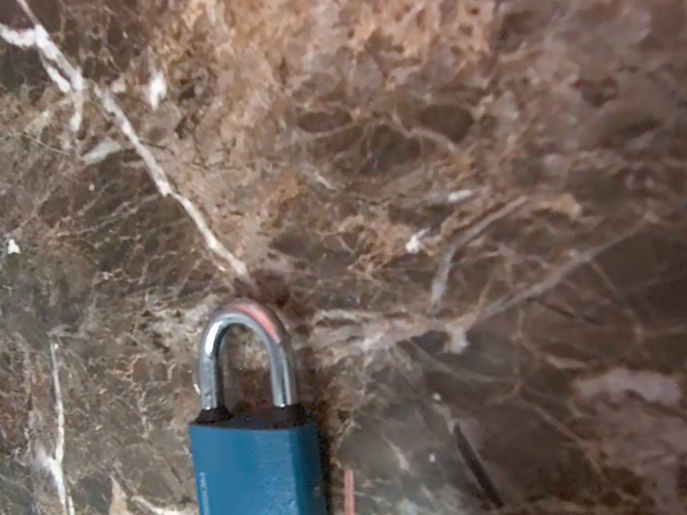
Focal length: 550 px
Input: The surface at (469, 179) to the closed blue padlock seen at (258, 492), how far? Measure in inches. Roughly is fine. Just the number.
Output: 3
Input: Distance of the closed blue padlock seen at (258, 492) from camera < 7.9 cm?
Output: no
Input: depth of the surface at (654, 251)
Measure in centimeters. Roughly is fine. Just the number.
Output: 9
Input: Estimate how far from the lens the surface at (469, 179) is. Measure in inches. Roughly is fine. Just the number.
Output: 4
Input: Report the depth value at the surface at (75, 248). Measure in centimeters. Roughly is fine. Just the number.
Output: 19
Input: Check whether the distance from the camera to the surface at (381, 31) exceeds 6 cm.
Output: yes
